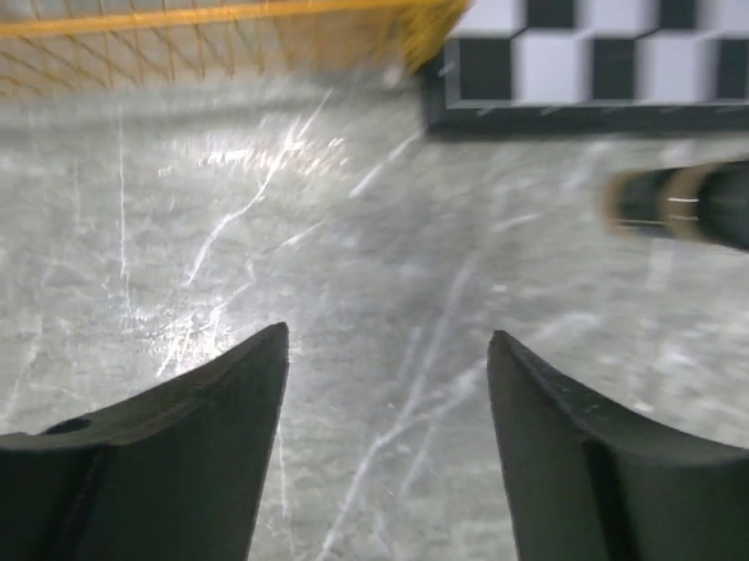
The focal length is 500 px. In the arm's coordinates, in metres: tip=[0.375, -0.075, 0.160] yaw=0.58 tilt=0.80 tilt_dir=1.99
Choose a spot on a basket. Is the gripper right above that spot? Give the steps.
Basket: pixel (81, 28)
Spot straight below the gripper: (358, 286)
Offset right in the image ≈ -0.105 m
Offset up in the image ≈ 0.103 m
Image right, in the arm's axes = (cos(yaw), sin(yaw)) = (cos(0.58), sin(0.58)) = (0.836, 0.548)
Image up, in the arm's axes = (-sin(yaw), cos(yaw)) = (-0.548, 0.836)
Move = offset right * image right + offset up * image up = -0.105 * (0.836, 0.548) + 0.103 * (-0.548, 0.836) = (-0.144, 0.029) m
Goal = tip + move = (0.375, -0.075) + (-0.144, 0.029) = (0.231, -0.046) m
Distance to move = sqrt((-0.144)^2 + 0.029^2) = 0.147 m
Lined up (within 0.02 m)? 0.147 >= 0.02, so no
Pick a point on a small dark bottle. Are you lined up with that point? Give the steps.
Small dark bottle: pixel (736, 203)
Spot straight below the gripper: (358, 286)
Offset right in the image ≈ 0.143 m
Offset up in the image ≈ 0.045 m
Image right, in the arm's axes = (cos(yaw), sin(yaw)) = (cos(0.58), sin(0.58)) = (0.836, 0.548)
Image up, in the arm's axes = (-sin(yaw), cos(yaw)) = (-0.548, 0.836)
Move = offset right * image right + offset up * image up = 0.143 * (0.836, 0.548) + 0.045 * (-0.548, 0.836) = (0.095, 0.116) m
Goal = tip + move = (0.375, -0.075) + (0.095, 0.116) = (0.470, 0.041) m
Distance to move = sqrt(0.095^2 + 0.116^2) = 0.150 m
Lined up (within 0.02 m)? 0.150 >= 0.02, so no
